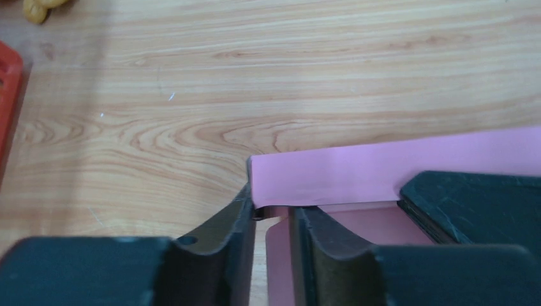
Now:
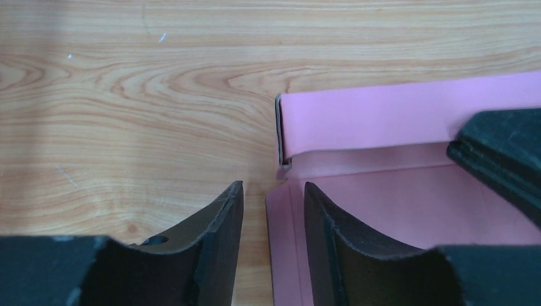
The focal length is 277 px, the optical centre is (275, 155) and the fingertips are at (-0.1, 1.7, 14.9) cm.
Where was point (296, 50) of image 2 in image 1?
[285, 104]
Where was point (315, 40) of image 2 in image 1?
[303, 94]
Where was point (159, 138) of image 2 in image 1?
[164, 185]
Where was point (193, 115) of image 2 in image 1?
[193, 166]
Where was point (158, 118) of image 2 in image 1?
[165, 168]
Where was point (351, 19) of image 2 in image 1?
[339, 72]
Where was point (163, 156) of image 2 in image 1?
[167, 202]
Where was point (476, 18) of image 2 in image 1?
[471, 65]
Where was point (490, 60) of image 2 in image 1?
[483, 109]
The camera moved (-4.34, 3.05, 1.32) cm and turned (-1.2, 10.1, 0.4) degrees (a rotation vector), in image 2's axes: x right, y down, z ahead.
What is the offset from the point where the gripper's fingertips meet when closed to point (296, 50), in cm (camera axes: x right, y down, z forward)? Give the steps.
Match in image 1: (285, 104)
Lens distortion: small
Corrected for the turn = (285, 104) rotated by (1.2, -10.1, -0.4) degrees = (235, 98)
Parallax in x = 235 - 296 = -61 px
Pixels from centre = 235 - 275 = -40 px
Depth = (focal length × move right - pixels from centre × move ahead) / parallax = (277 × (-4.34) - (-40) × 1.32) / (-61) = (-1202.18 - (-52.8)) / (-61) = -1149.38 / (-61) = 18.8 cm
Right of the camera = (x - centre x) × depth / focal length = (296 - 275) × 18.8 / 277 = 1.4 cm
Down from the camera = (y - centre y) × depth / focal length = (50 - 155) × 18.8 / 277 = -7.1 cm
Offset = (right, down, depth) - fingertips = (1.4, -7.1, 18.8) - (-0.1, 1.7, 14.9) = (1.5, -8.8, 3.9) cm
Is that point where the fingertips would close? no
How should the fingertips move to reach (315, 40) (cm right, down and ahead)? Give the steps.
Match in image 1: (303, 94)
Lens distortion: small
Corrected for the turn = (303, 94) rotated by (1.2, -10.1, -0.4) degrees = (254, 88)
Parallax in x = 254 - 315 = -61 px
Pixels from centre = 254 - 275 = -21 px
Depth = (focal length × move right - pixels from centre × move ahead) / parallax = (277 × (-4.34) - (-21) × 1.32) / (-61) = (-1202.18 - (-27.72)) / (-61) = -1174.46 / (-61) = 19.3 cm
Right of the camera = (x - centre x) × depth / focal length = (315 - 275) × 19.3 / 277 = 2.8 cm
Down from the camera = (y - centre y) × depth / focal length = (40 - 155) × 19.3 / 277 = -8.0 cm
Offset = (right, down, depth) - fingertips = (2.8, -8.0, 19.3) - (-0.1, 1.7, 14.9) = (2.9, -9.7, 4.4) cm
Is that point where the fingertips would close? no
